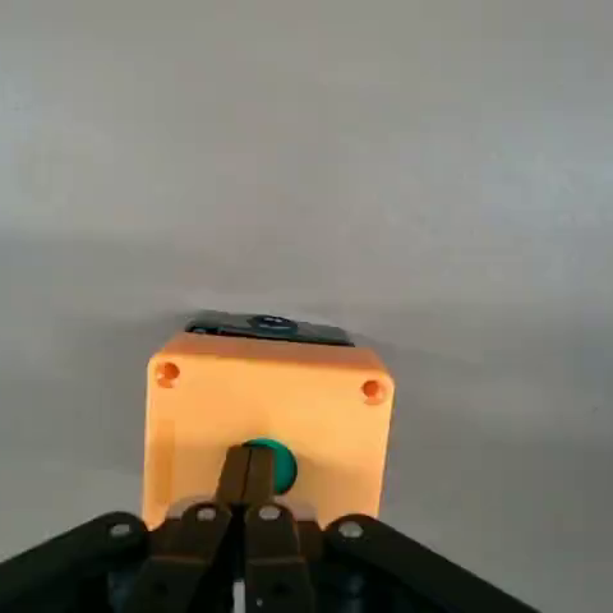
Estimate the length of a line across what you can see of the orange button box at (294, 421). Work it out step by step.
Actual size: about 7.9 cm
Endpoints: (146, 417), (390, 425)
Apparent size = sqrt((390 - 146)^2 + (425 - 417)^2) = 244 px
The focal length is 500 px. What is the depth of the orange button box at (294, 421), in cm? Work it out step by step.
Depth = focal length * actual size / apparent size = 500 * 7.9 / 244 = 16.2 cm
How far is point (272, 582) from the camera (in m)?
0.079
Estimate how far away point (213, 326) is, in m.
0.210
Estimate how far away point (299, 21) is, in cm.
20.9
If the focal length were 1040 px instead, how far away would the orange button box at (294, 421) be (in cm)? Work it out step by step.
Depth = focal length * actual size / apparent size = 1040 * 7.9 / 244 = 33.7 cm
